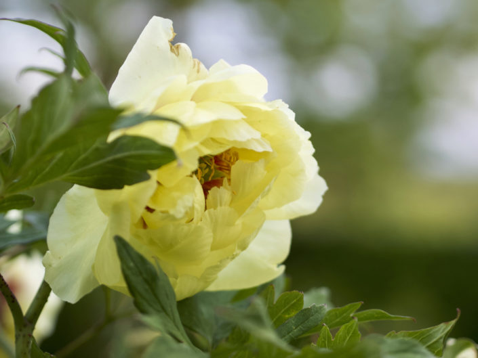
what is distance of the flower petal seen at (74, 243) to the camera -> It's about 38.4 centimeters away.
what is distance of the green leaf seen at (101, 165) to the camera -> It's about 34.3 centimeters away.
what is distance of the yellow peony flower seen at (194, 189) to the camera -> It's about 36.8 centimeters away.
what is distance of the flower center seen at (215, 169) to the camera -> It's about 42.1 centimeters away.
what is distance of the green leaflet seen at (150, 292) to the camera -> It's about 34.0 centimeters away.
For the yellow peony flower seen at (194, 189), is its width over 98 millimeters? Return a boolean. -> True
